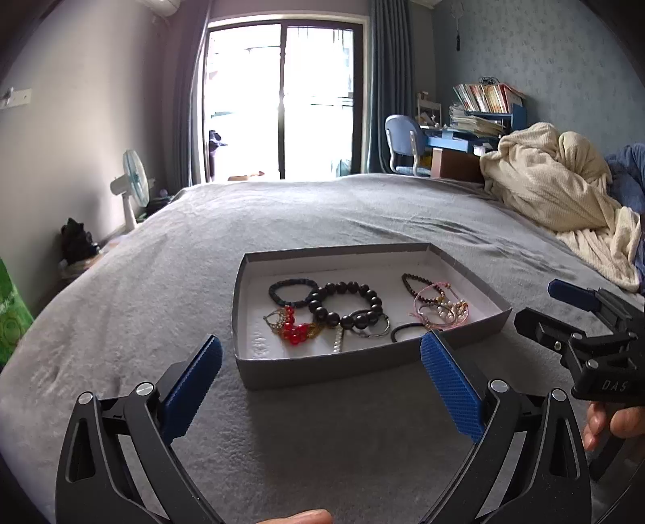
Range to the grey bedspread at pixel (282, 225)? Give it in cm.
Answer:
52.4cm
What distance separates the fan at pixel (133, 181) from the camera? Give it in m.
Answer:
1.196m
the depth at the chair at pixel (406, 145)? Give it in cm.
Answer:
133.8cm
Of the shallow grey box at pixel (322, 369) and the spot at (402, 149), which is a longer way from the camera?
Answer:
The spot at (402, 149)
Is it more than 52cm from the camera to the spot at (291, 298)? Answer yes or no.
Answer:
No
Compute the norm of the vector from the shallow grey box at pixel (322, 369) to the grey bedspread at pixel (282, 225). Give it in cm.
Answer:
39.4cm
